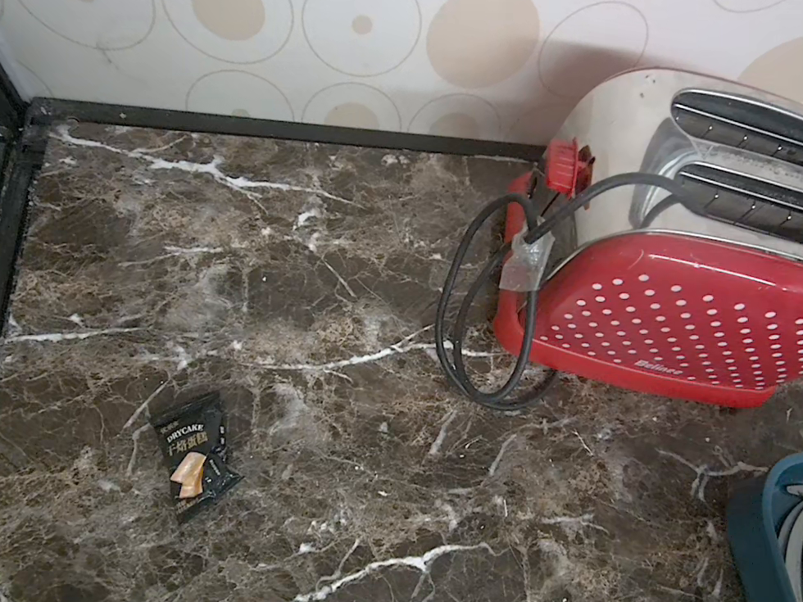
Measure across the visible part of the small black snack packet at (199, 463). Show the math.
Actual size ≈ 7.4 cm
Edges: (183, 402), (210, 500)
Apparent size = √((210 − 183)² + (500 − 402)²) = 102 px
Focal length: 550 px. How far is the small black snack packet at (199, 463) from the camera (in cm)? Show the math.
Distance = focal length × actual size / apparent size = 550 × 7.4 / 102 = 39.9 cm
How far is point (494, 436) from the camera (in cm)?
48.0
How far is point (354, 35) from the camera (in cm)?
50.2
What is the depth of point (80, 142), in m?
0.499
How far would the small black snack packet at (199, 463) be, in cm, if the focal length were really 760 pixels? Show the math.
Distance = focal length × actual size / apparent size = 760 × 7.4 / 102 = 55.1 cm
